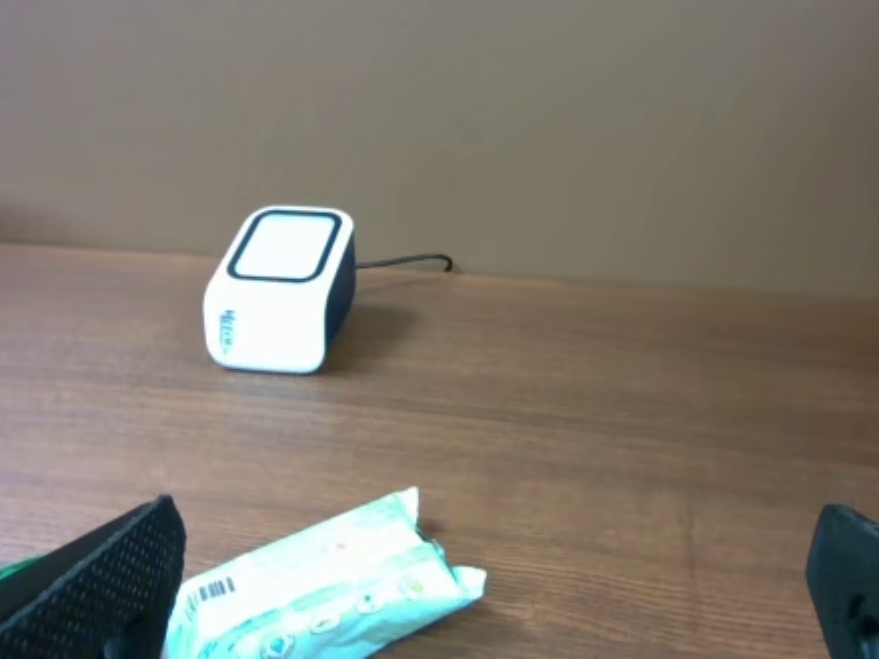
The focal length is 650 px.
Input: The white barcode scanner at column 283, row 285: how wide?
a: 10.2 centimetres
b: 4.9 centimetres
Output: a: 10.2 centimetres
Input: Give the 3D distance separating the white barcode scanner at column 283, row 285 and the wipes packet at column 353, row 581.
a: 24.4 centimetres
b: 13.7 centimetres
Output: a: 24.4 centimetres
